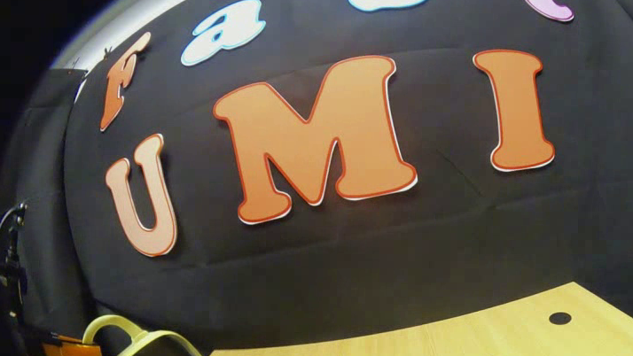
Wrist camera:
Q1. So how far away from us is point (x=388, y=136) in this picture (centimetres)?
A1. Estimated at 53.1 cm.

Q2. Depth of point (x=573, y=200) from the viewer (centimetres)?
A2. It's about 46.9 cm away.

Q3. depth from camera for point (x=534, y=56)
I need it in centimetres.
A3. I'd say 45.9 cm.

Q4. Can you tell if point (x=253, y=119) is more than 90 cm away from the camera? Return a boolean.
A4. False

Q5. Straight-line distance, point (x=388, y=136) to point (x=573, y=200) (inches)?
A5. I get 18.6 in.

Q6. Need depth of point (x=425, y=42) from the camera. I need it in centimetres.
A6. Close to 50.5 cm.

